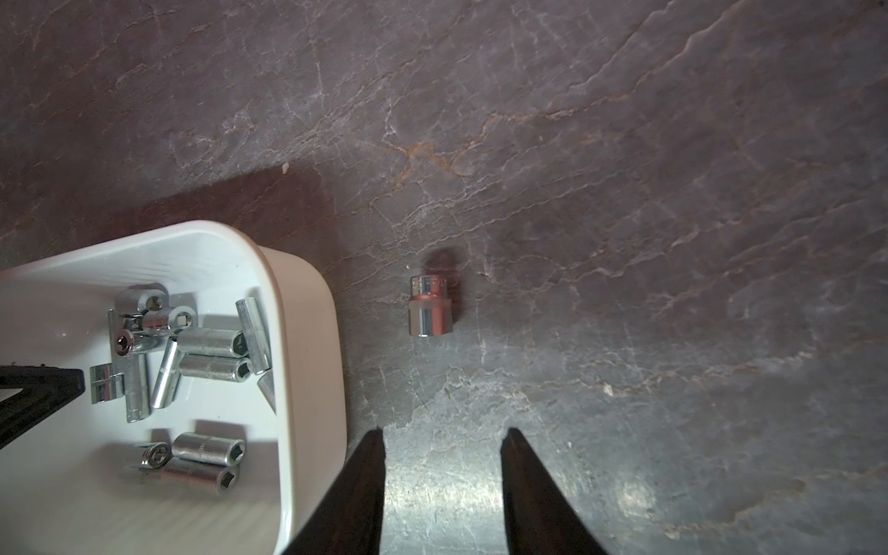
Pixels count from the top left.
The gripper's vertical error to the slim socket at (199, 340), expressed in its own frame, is 0.044 m down.
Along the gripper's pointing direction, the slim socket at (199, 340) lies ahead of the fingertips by 0.106 m.
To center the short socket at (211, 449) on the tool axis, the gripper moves 0.152 m left and 0.102 m down.
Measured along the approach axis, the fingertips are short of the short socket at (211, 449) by 0.072 m.
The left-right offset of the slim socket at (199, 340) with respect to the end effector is 0.163 m left.
